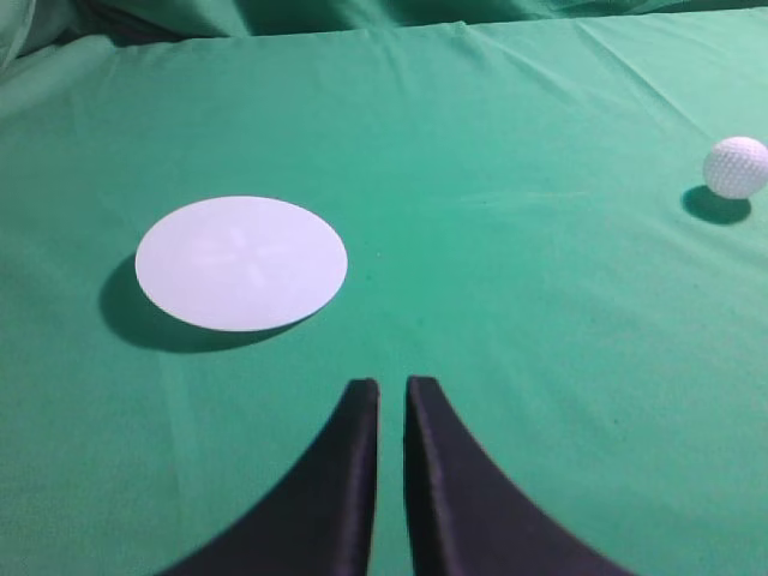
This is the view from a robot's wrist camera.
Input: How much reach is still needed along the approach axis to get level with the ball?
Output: 279 millimetres.
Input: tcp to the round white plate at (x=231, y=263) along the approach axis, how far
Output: 215 millimetres.
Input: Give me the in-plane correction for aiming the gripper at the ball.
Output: Right by 221 millimetres; up by 0 millimetres.
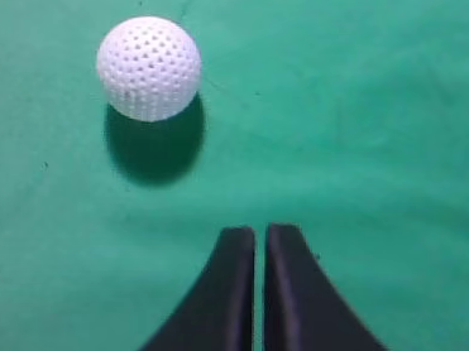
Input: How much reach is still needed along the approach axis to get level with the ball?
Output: 113 millimetres.
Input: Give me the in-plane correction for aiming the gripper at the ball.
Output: Left by 40 millimetres; up by 11 millimetres.
